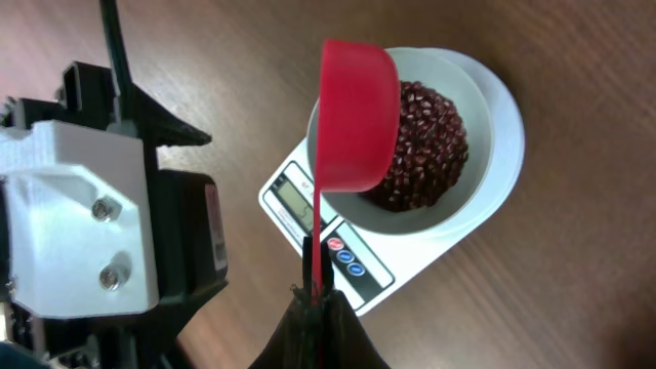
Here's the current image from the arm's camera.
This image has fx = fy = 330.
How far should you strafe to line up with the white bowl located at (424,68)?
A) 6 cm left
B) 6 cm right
B
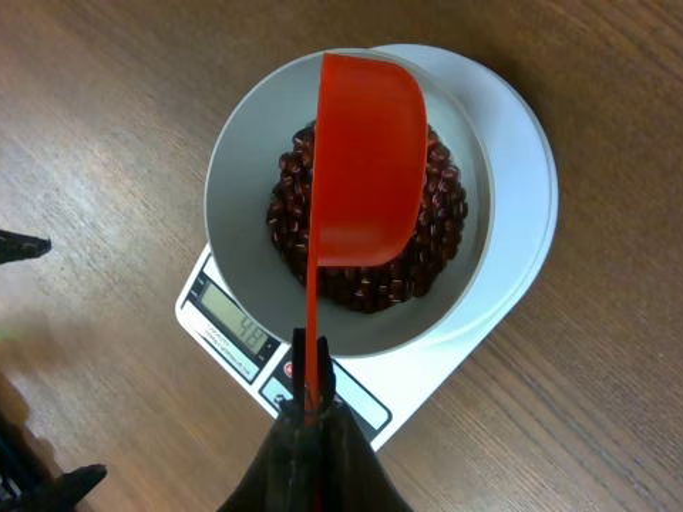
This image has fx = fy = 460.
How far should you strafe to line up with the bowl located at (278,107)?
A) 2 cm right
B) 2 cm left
B
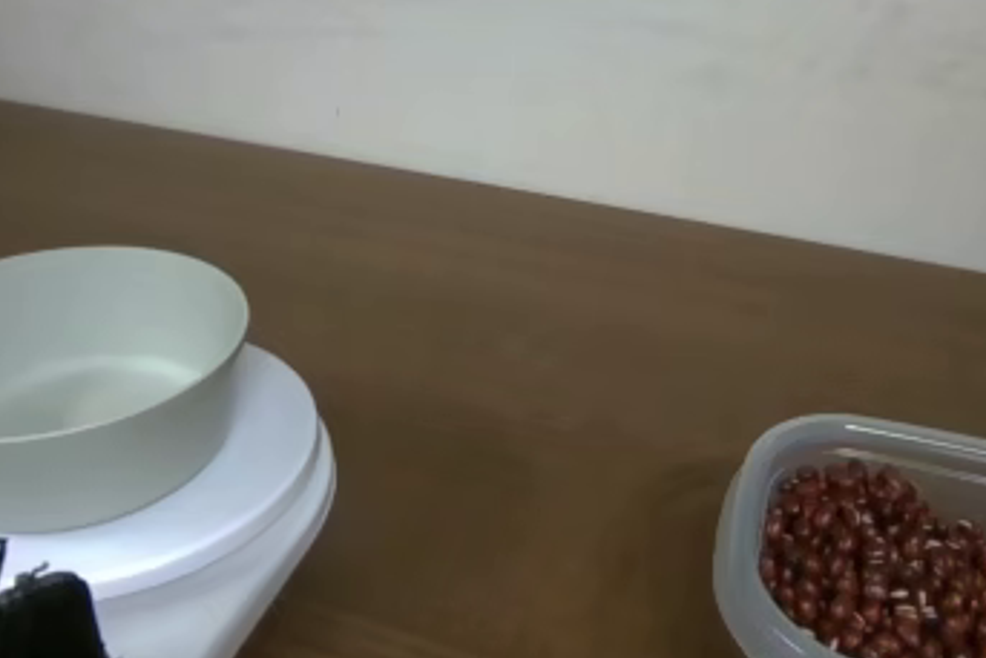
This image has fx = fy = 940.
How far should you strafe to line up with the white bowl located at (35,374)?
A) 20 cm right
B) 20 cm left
B
